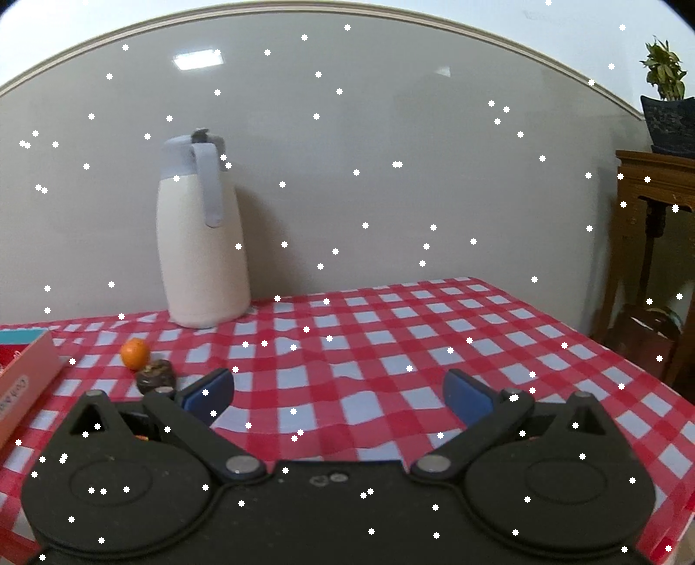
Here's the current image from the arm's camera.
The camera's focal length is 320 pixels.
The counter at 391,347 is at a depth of 36.3cm.
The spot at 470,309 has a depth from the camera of 45.4cm.
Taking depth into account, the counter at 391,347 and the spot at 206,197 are 27.2cm apart.
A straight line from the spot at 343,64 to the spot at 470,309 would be 46.8cm long.
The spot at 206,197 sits 33.4cm from the camera.
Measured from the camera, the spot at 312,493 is 4.9cm away.
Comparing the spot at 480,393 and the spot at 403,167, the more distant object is the spot at 403,167.
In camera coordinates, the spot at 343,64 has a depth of 46.8cm.
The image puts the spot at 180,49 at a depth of 39.5cm.
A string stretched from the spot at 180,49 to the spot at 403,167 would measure 47.2cm.
